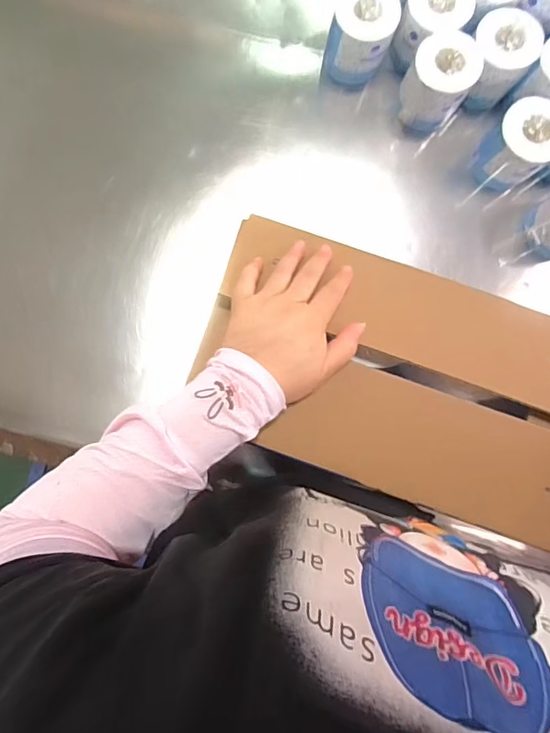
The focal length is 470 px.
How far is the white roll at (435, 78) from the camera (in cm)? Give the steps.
Opposite edges: (471, 37), (404, 128)
True size ≈ 18.4 cm
Apparent size = sqrt((471 - 404)^2 + (128 - 37)^2) = 113 px
Distance from the camera = focal length * true size / apparent size = 470 * 18.4 / 113 = 76.5 cm
